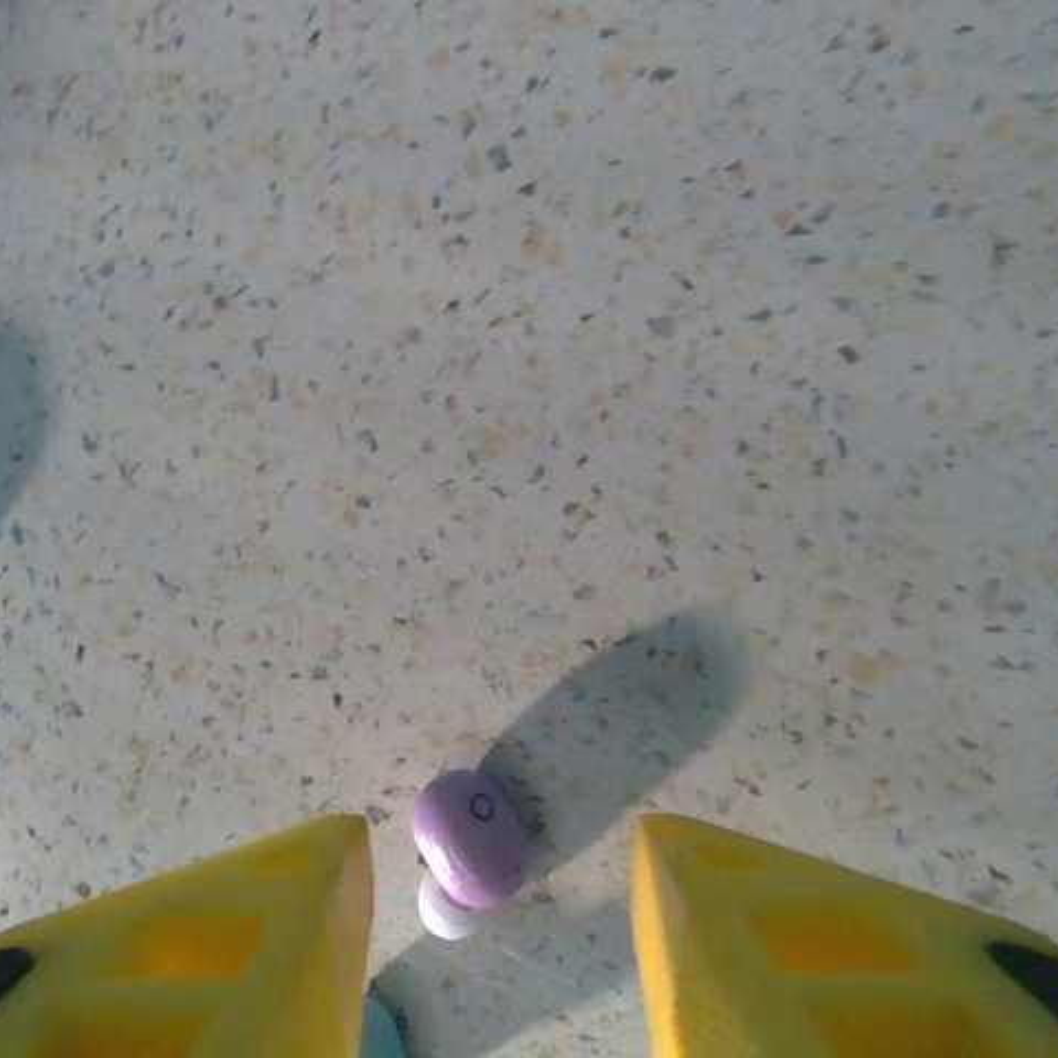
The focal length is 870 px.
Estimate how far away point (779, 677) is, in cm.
12.7
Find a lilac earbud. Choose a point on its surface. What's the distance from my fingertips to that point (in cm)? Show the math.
Where the fingertips would meet: pixel (500, 858), depth ≈ 9.3 cm
Lilac earbud: pixel (472, 843), depth ≈ 13.0 cm
Ahead = object depth - fingertip depth = 13.0 - 9.3 = 3.7 cm
Right of the fingertips ≈ -0.4 cm
Down from the fingertips ≈ 1.2 cm
Distance = sqrt(ahead^2 + right^2 + down^2) = sqrt(3.7^2 + (-0.4)^2 + 1.2^2) = 3.9 cm
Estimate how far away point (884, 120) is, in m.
0.122
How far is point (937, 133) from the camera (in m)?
0.120
